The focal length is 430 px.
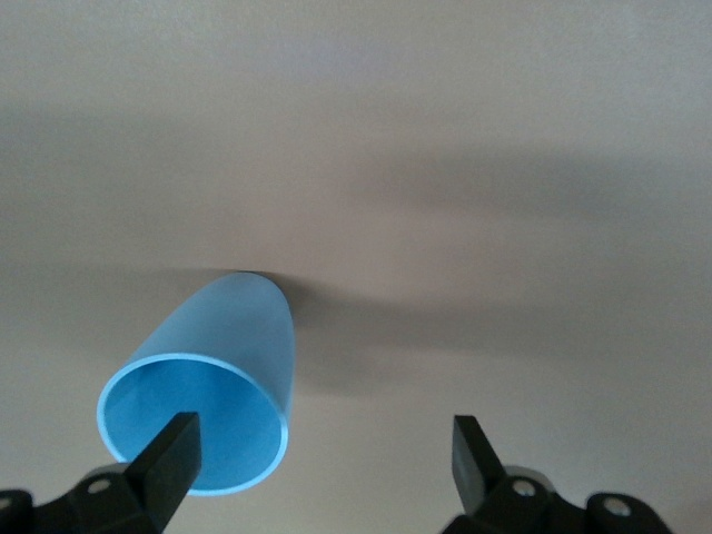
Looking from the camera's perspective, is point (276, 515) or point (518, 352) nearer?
point (518, 352)

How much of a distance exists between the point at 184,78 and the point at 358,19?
9.3 cm

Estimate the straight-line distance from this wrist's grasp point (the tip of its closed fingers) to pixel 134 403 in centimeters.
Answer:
9.7

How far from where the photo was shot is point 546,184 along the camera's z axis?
9.41 inches

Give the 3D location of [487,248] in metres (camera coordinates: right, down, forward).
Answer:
(0.076, -0.012, 0.255)

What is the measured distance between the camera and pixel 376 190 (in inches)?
9.52

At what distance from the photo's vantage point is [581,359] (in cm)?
28.7

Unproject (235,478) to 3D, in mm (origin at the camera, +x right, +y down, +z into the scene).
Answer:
(-57, 97, 198)

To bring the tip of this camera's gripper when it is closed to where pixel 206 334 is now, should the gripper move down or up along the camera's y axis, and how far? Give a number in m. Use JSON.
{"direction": "up", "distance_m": 0.032}

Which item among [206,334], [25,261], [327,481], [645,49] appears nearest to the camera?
[206,334]

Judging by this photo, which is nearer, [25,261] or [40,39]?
[40,39]

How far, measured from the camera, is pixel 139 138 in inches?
9.14

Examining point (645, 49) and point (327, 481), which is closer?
point (645, 49)

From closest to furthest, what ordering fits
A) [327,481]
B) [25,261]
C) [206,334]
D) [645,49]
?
1. [206,334]
2. [645,49]
3. [25,261]
4. [327,481]

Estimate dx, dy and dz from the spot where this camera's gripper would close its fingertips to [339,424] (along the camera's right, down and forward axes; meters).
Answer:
(-0.003, 0.054, 0.149)

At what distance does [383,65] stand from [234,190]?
105mm

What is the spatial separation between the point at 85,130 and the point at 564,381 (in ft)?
1.093

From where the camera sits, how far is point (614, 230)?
0.249 metres

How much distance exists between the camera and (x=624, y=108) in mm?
222

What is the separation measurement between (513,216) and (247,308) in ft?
0.512

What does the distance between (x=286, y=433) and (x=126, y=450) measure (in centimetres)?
7.1

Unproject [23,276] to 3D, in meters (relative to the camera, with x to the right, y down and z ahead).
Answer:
(-0.210, 0.005, 0.268)

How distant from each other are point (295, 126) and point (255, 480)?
17.5cm

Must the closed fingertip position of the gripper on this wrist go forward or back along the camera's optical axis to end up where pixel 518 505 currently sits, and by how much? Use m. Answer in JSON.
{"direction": "back", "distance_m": 0.066}

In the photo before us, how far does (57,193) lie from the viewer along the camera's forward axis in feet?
0.804

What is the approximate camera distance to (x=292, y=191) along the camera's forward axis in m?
0.243

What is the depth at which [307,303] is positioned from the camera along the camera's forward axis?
0.272 meters
